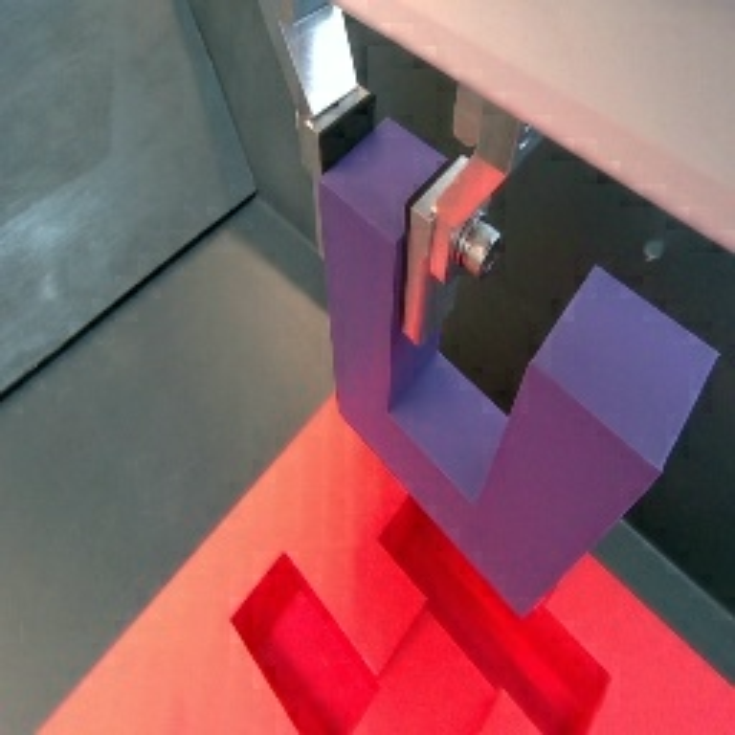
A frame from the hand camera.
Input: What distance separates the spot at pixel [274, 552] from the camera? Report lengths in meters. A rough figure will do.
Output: Around 0.22 m.
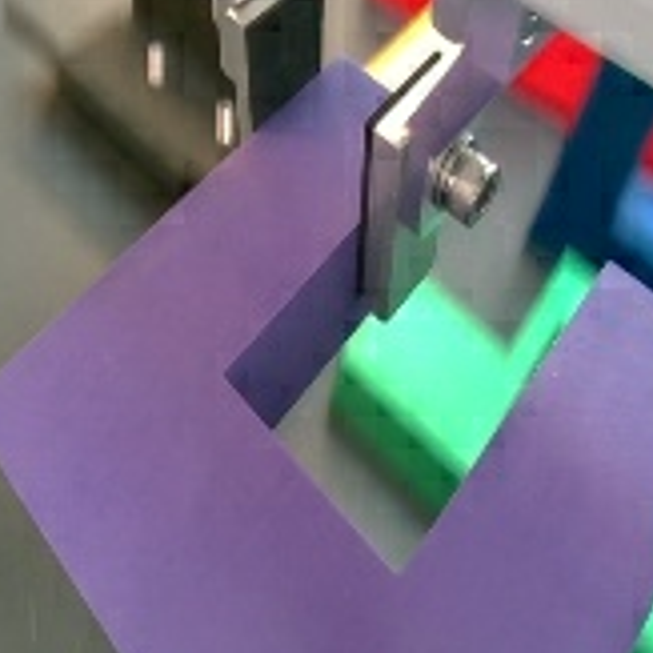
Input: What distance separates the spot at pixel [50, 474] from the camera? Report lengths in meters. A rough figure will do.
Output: Around 0.11 m.
